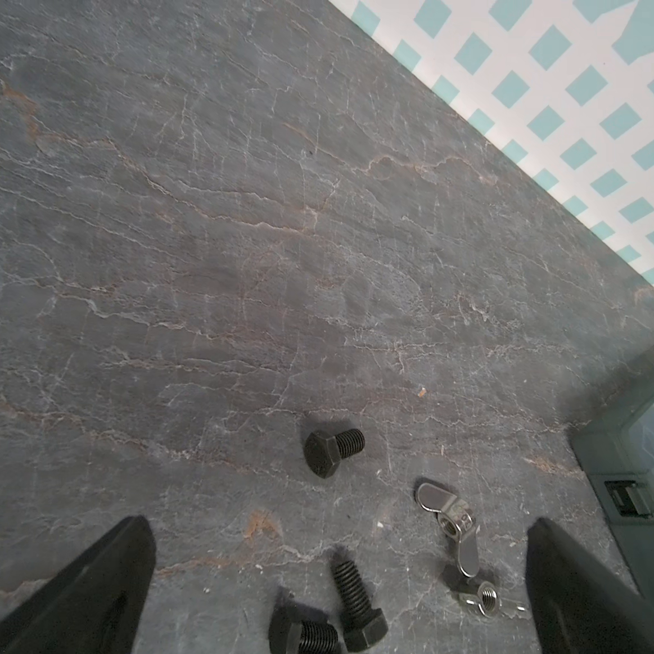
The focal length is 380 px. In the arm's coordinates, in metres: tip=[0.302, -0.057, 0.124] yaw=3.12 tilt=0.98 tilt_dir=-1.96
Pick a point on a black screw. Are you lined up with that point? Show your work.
Black screw: at (295, 636)
Where the gripper would land if lowered vertically: (220, 527)
Gap right in the picture ≈ 0.034 m
Gap up in the picture ≈ -0.041 m
Picture right, in the arm's axes = (cos(yaw), sin(yaw)) = (cos(3.12), sin(3.12)) = (-1.000, 0.022)
Picture up, in the arm's axes = (-sin(yaw), cos(yaw)) = (-0.022, -1.000)
Move = gap right × picture right + gap up × picture up = 0.034 × (-1.000, 0.022) + (-0.041) × (-0.022, -1.000) = (-0.033, 0.042) m
Goal = tip + move = (0.302, -0.057) + (-0.033, 0.042) = (0.269, -0.015) m
Length of the move = √((-0.033)² + 0.042²) = 0.053 m
Lined up (within 0.02 m)? 0.053 ≥ 0.02, so no
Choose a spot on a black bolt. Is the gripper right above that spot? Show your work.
Black bolt: at (325, 448)
Where the gripper would land if lowered vertically: (220, 527)
Gap right in the picture ≈ 0.047 m
Gap up in the picture ≈ 0.036 m
Picture right, in the arm's axes = (cos(yaw), sin(yaw)) = (cos(3.12), sin(3.12)) = (-1.000, 0.022)
Picture up, in the arm's axes = (-sin(yaw), cos(yaw)) = (-0.022, -1.000)
Move = gap right × picture right + gap up × picture up = 0.047 × (-1.000, 0.022) + 0.036 × (-0.022, -1.000) = (-0.048, -0.035) m
Goal = tip + move = (0.302, -0.057) + (-0.048, -0.035) = (0.254, -0.092) m
Length of the move = √((-0.048)² + (-0.035)²) = 0.059 m
Lined up (within 0.02 m)? 0.059 ≥ 0.02, so no
